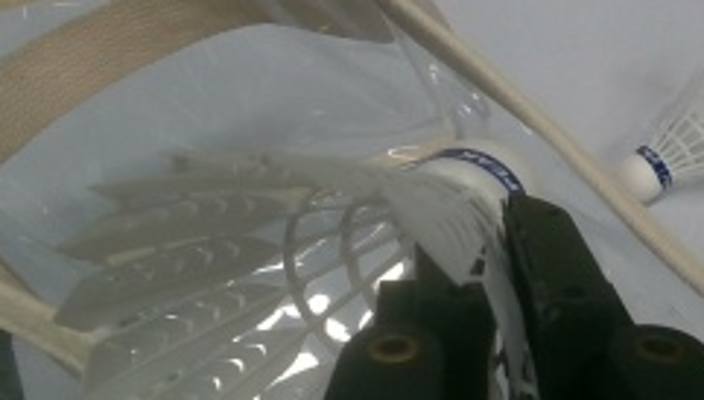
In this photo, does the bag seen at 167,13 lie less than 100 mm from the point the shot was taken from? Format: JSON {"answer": false}
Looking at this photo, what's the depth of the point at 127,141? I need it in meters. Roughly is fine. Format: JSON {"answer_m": 0.33}
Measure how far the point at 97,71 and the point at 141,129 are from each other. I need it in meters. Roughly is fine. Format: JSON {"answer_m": 0.10}
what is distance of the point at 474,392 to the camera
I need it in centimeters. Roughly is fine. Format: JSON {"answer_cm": 8}
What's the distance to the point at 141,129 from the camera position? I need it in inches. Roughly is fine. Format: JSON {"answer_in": 13}
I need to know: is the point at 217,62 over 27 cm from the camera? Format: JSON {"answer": true}
